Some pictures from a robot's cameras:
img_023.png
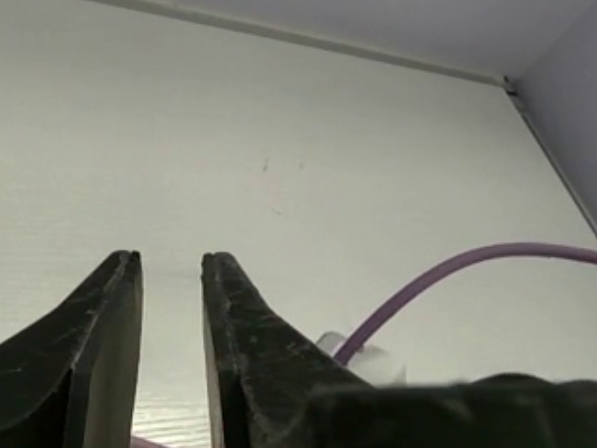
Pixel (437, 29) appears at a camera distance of 94.6 cm.
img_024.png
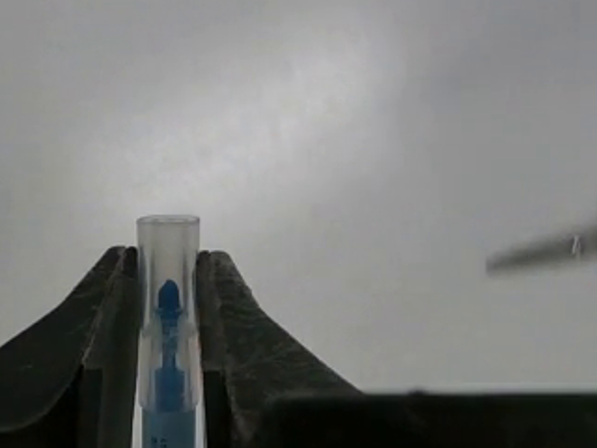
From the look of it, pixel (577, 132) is 32.0 cm from the camera.
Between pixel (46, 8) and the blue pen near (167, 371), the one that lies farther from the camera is pixel (46, 8).
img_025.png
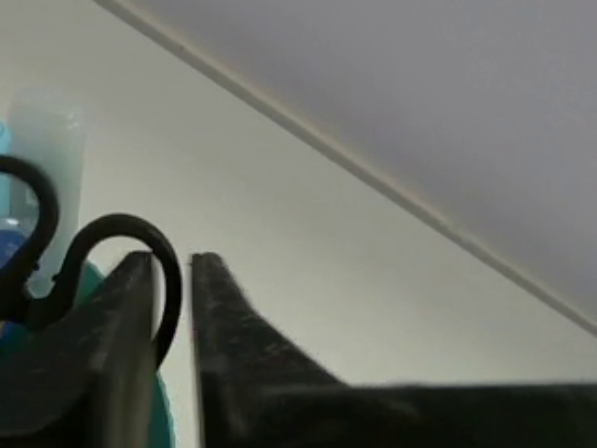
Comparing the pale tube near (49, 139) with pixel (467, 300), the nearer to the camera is the pale tube near (49, 139).
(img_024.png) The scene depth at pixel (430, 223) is 30.3 cm.
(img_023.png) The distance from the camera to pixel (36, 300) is 47.1 cm.
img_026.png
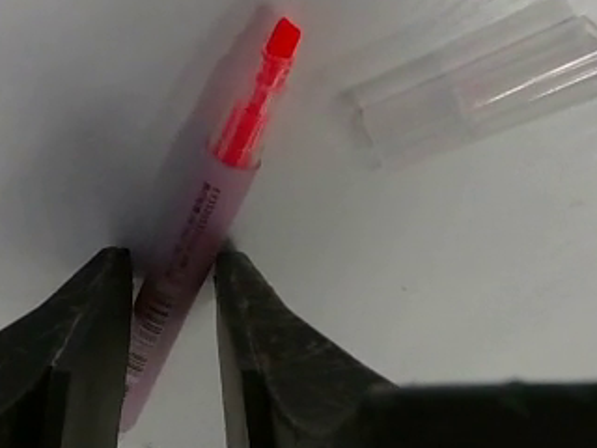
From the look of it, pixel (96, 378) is 10.8 cm from the camera.
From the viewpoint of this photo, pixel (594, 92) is 12.7 cm away.
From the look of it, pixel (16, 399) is 7.1 cm from the camera.
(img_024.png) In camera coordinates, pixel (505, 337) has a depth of 30.0 cm.
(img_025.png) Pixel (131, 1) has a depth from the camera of 52.7 cm.
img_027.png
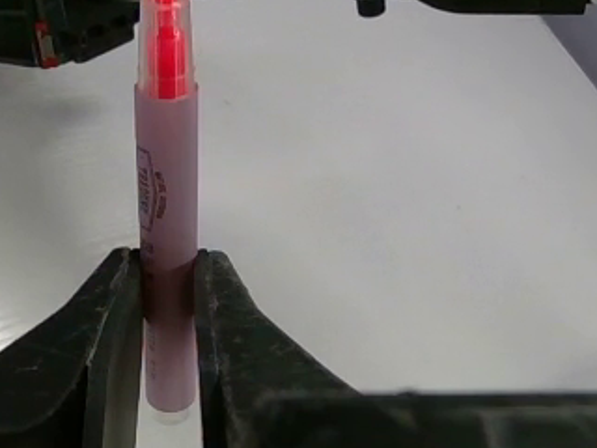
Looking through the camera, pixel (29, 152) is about 34.2 cm away.
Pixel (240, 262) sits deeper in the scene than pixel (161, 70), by 26.4 cm.
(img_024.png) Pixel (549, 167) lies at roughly 31.5 cm from the camera.
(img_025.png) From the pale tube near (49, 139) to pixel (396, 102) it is 41.7 cm.
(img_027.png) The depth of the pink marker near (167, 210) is 13.1 cm.
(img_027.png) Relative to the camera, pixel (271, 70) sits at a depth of 47.8 cm.
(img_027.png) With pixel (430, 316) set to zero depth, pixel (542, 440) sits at -40.5 cm.
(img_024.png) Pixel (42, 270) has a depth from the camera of 27.5 cm.
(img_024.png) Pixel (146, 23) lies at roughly 29.9 cm from the camera.
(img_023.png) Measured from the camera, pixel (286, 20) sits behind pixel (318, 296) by 23.7 cm.
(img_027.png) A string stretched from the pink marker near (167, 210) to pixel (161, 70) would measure 2.7 cm.
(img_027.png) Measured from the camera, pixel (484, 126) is 58.4 cm away.
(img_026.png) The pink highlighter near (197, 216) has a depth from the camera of 13.4 cm.
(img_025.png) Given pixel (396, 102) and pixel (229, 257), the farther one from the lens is pixel (396, 102).
